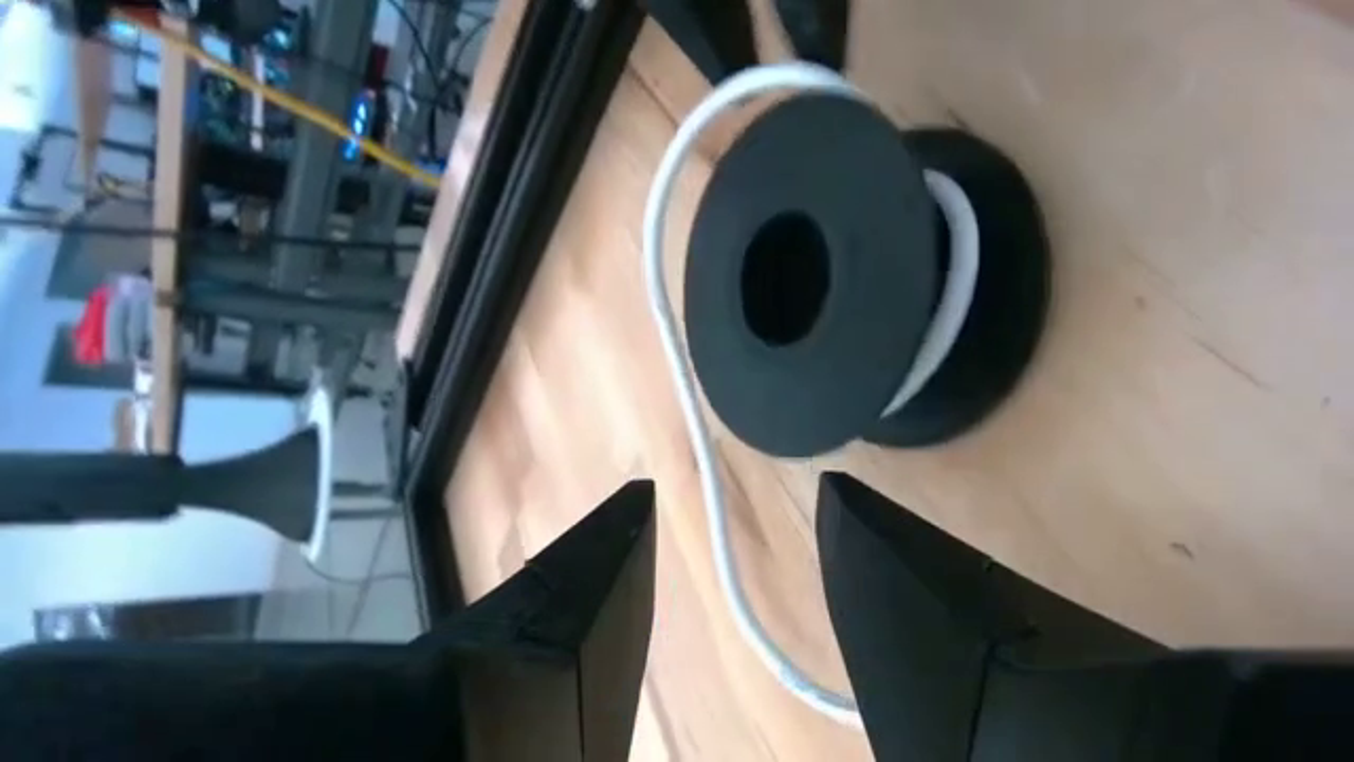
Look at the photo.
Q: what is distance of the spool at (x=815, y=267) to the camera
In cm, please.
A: 13.2
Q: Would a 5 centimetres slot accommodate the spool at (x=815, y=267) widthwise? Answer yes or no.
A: No.
